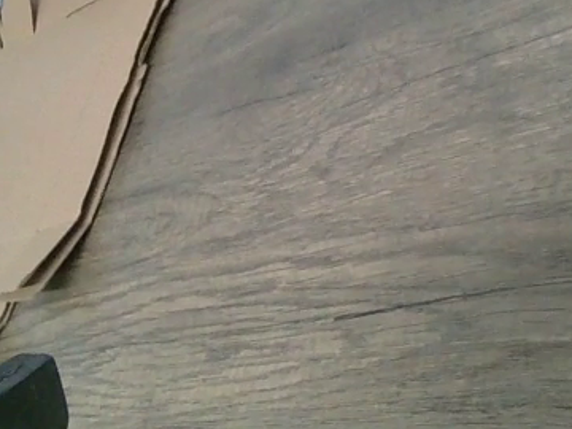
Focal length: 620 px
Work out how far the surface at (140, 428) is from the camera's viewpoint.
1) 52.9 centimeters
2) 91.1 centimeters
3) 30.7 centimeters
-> 3)
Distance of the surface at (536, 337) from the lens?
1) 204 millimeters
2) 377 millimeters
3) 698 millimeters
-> 1)
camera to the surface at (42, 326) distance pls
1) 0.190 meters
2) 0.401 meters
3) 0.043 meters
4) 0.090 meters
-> 2)
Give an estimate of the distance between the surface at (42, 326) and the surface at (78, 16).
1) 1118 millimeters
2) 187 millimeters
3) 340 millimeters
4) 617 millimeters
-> 3)
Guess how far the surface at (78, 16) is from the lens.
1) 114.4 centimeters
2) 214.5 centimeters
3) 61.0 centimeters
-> 3)
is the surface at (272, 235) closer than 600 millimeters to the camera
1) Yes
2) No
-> 1)
